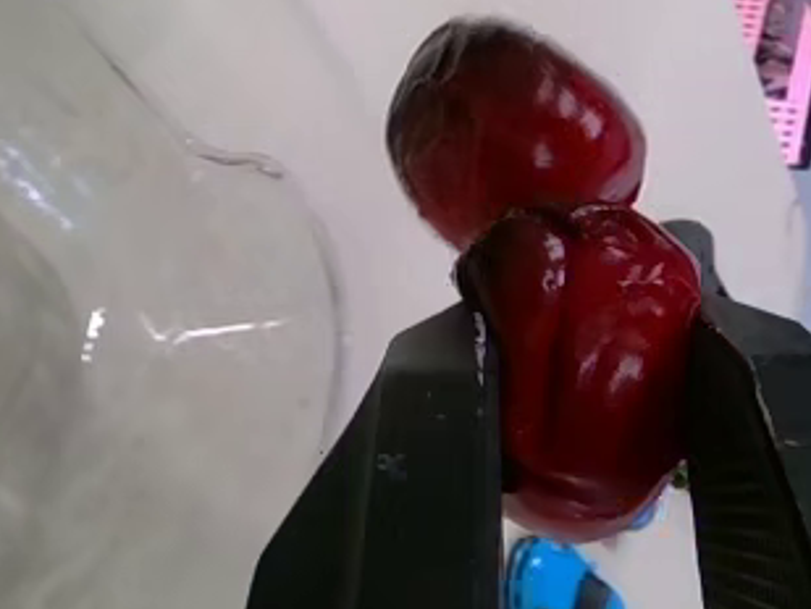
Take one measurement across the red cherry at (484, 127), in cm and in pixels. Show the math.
Actual size ≈ 2.6 cm
Endpoints: (388, 153), (614, 93)
Size in the image = √((614 − 388)² + (153 − 93)²) = 234 px
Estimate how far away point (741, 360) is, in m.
0.08
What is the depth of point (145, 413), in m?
0.27
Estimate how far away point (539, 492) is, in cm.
8.9
